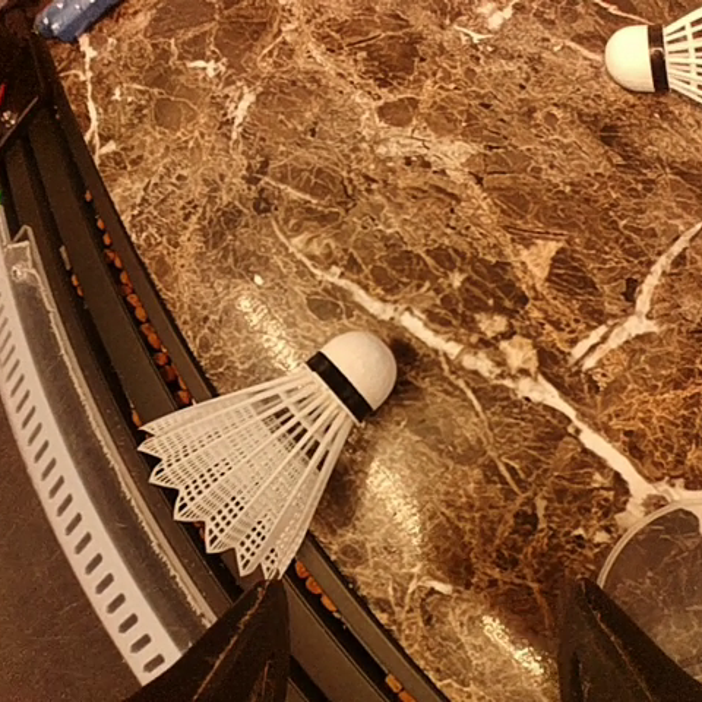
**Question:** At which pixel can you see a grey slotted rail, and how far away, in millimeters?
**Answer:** (54,468), 199 millimeters

